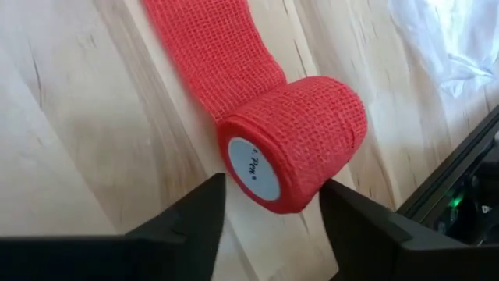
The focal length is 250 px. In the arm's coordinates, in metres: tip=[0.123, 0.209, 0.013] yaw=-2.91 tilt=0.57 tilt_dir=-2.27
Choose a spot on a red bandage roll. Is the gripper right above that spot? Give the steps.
Red bandage roll: pixel (291, 126)
Spot straight below the gripper: (275, 184)
Error right in the picture ≈ -0.008 m, ignoring height (the point only appears right of the landing spot because of the viewpoint)
Error up in the picture ≈ 0.024 m
Picture right, in the arm's axes = (cos(yaw), sin(yaw)) = (cos(-2.91), sin(-2.91)) = (-0.973, -0.230)
Picture up, in the arm's axes = (-sin(yaw), cos(yaw)) = (0.230, -0.973)
Move = error right · picture right + error up · picture up = -0.008 · (-0.973, -0.230) + 0.024 · (0.230, -0.973) = (0.013, -0.022) m
Target = tip + move = (0.123, 0.209) + (0.013, -0.022) = (0.136, 0.187) m
Distance to move = √(0.013² + (-0.022)²) = 0.026 m
Lined up (within 0.02 m)? 0.026 ≥ 0.02, so no
